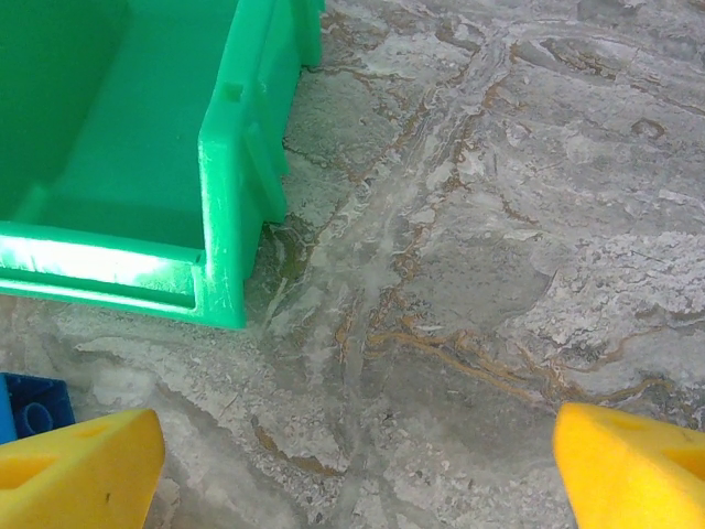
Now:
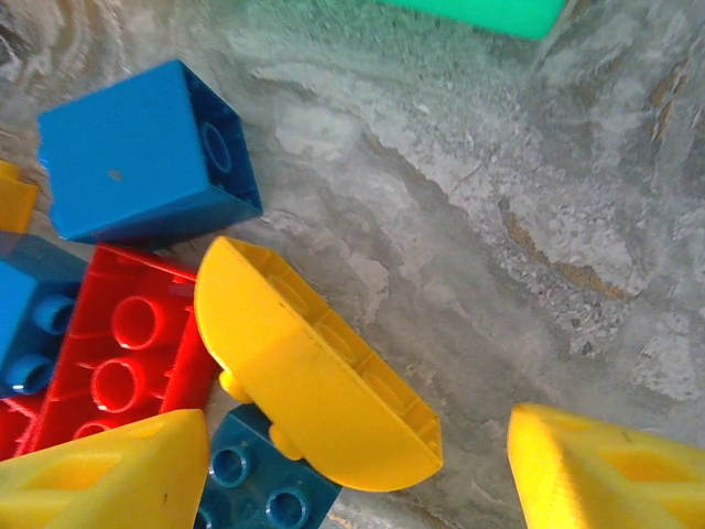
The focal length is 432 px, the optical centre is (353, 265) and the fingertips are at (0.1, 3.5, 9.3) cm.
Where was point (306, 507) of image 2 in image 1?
out of view
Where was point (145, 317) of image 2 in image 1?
out of view
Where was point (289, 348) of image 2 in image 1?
out of view
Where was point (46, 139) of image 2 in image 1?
out of view
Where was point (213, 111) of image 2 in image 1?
[37, 390]
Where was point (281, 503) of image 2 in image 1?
out of view
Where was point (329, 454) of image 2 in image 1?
out of view
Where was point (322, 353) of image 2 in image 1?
out of view
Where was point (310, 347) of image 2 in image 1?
out of view
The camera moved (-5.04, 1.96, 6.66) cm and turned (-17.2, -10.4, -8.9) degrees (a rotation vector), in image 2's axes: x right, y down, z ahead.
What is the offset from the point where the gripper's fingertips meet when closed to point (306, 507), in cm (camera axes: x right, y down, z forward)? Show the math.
Same point in image 1: out of view, so can't triangulate
Depth ≈ 9.4 cm
Right of the camera = (x - centre x) * depth / focal length = (306 - 353) * 9.4 / 432 = -1.0 cm
Down from the camera = (y - centre y) * depth / focal length = (507 - 265) * 9.4 / 432 = 5.3 cm
From the fingertips = (right, down, depth) - fingertips = (-1.0, 5.3, 9.4) - (0.1, 3.5, 9.3) = (-1.1, 1.8, 0.1) cm
Between the fingers? maybe
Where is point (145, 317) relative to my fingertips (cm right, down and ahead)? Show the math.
Same point in image 1: out of view, so can't triangulate
Depth ≈ 10.8 cm
Right of the camera = (x - centre x) * depth / focal length = (145 - 353) * 10.8 / 432 = -5.2 cm
Down from the camera = (y - centre y) * depth / focal length = (317 - 265) * 10.8 / 432 = 1.3 cm
From the fingertips = (right, down, depth) - fingertips = (-5.2, 1.3, 10.8) - (0.1, 3.5, 9.3) = (-5.3, -2.2, 1.5) cm
Between the fingers? no
